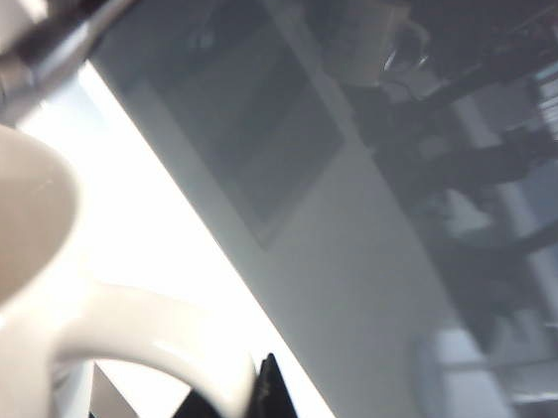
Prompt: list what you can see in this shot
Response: A white mug, a dark shiny panel with reflections, a bright white area, black pointed tips at the bottom and a dark rod-like part at the top left.

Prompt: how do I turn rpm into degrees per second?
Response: Multiply the rpm by 6 to get degrees per second.

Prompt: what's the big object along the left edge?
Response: a white mug

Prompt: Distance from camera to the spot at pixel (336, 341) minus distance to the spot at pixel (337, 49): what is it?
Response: Roughly 12.6 cm.

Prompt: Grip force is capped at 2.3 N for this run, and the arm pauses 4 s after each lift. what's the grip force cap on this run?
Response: The grip force is capped at 2.3 N.

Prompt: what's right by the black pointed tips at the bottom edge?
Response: a curved white handle

